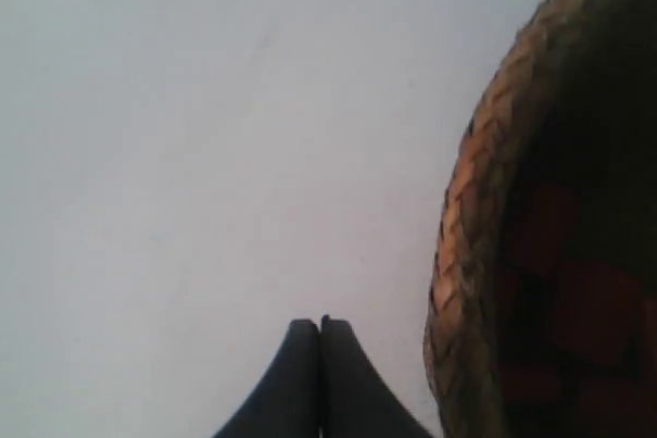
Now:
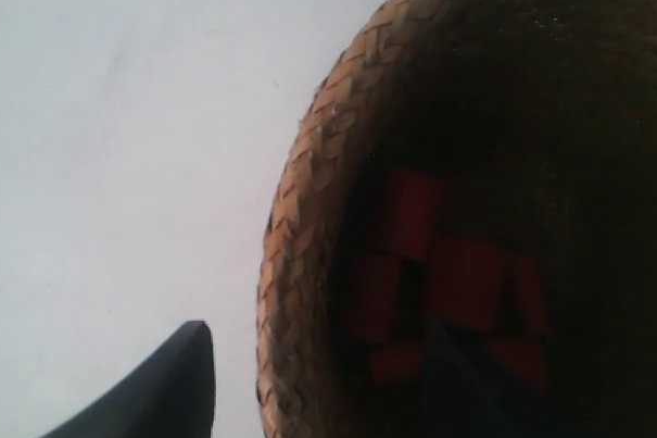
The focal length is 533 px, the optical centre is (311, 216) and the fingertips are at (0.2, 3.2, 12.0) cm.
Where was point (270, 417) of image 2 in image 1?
[448, 324]
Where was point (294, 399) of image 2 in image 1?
[477, 311]
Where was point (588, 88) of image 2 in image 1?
out of view
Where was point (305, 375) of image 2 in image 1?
[487, 294]
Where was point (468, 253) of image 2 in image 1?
[603, 280]
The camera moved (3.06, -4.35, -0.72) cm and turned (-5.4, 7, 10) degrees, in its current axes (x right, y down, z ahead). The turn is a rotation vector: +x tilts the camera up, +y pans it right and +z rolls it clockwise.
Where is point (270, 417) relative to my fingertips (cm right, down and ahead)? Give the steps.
Match in image 1: (448, 324)
Lens distortion: small
With the camera's turn undone = (448, 324) rotated by (5.4, -7, -10) degrees = (391, 252)
Disparity in y = 252 − 417 = -165 px
Pixels from centre = 252 − 216 = 36 px
Depth = (focal length × move down − pixels from centre × move ahead) ÷ disparity = (533 × (-4.35) − 36 × (-0.72)) ÷ (-165) = (-2318.55 − (-25.92)) ÷ (-165) = -2292.63 ÷ (-165) = 13.9 cm
Right of the camera = (x − centre x) × depth ÷ focal length = (270 − 311) × 13.9 ÷ 533 = -1.1 cm
Down from the camera = (y − centre y) × depth ÷ focal length = (417 − 216) × 13.9 ÷ 533 = 5.2 cm
From the fingertips = (right, down, depth) − fingertips = (-1.1, 5.2, 13.9) − (0.2, 3.2, 12.0) = (-1.3, 2.0, 1.9) cm
Between the fingers? no
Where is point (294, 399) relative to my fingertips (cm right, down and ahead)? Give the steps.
Match in image 1: (477, 311)
Lens distortion: small
With the camera's turn undone = (477, 311) rotated by (5.4, -7, -10) degrees = (416, 235)
Disparity in y = 235 − 399 = -164 px
Pixels from centre = 235 − 216 = 19 px
Depth = (focal length × move down − pixels from centre × move ahead) ÷ disparity = (533 × (-4.35) − 19 × (-0.72)) ÷ (-164) = (-2318.55 − (-13.68)) ÷ (-164) = -2304.87 ÷ (-164) = 14.1 cm
Right of the camera = (x − centre x) × depth ÷ focal length = (294 − 311) × 14.1 ÷ 533 = -0.4 cm
Down from the camera = (y − centre y) × depth ÷ focal length = (399 − 216) × 14.1 ÷ 533 = 4.8 cm
From the fingertips = (right, down, depth) − fingertips = (-0.4, 4.8, 14.1) − (0.2, 3.2, 12.0) = (-0.6, 1.6, 2.1) cm
Between the fingers? no
